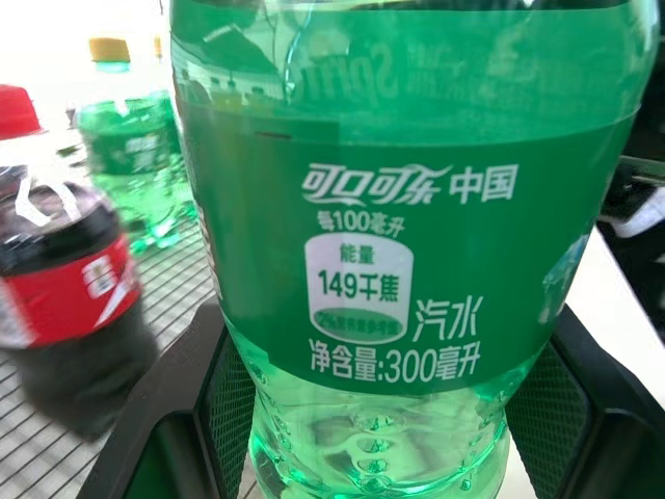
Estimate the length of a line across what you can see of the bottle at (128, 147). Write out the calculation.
Actual span: about 15.1 cm
Endpoints: (98, 39), (155, 244)
Apparent span = sqrt((155 - 98)^2 + (244 - 39)^2) = 213 px
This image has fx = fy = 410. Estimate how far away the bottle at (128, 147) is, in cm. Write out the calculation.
Depth = focal length * actual span / apparent span = 410 * 15.1 / 213 = 29.1 cm
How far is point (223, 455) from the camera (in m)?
0.07
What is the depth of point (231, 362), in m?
0.07
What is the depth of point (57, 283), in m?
0.16
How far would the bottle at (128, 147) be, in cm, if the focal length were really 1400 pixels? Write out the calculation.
Depth = focal length * actual span / apparent span = 1400 * 15.1 / 213 = 99.2 cm
